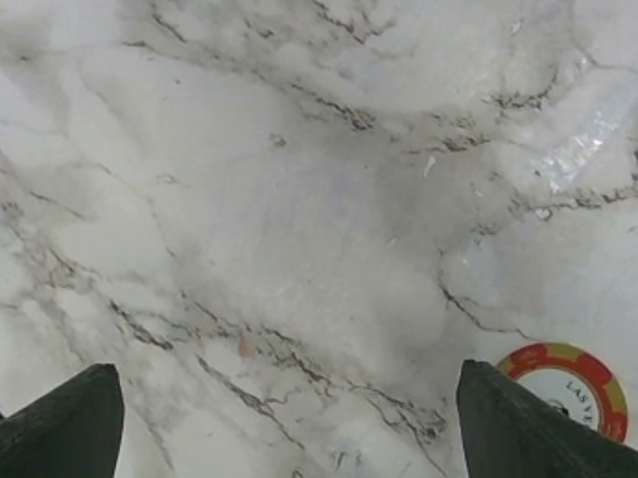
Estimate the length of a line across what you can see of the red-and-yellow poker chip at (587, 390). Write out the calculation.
Physical size ≈ 3.3 cm
Edges: (522, 347), (627, 417)
Size in the image = √((627 − 522)² + (417 − 347)²) = 126 px
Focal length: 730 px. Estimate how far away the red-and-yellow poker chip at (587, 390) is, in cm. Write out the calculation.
Depth = focal length × physical size / size in the image = 730 × 3.3 / 126 = 19.1 cm
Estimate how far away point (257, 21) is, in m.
0.239
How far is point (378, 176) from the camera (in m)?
0.223
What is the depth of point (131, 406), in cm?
25.6
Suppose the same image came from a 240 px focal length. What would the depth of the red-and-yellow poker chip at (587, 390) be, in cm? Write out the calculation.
Depth = focal length × physical size / size in the image = 240 × 3.3 / 126 = 6.3 cm
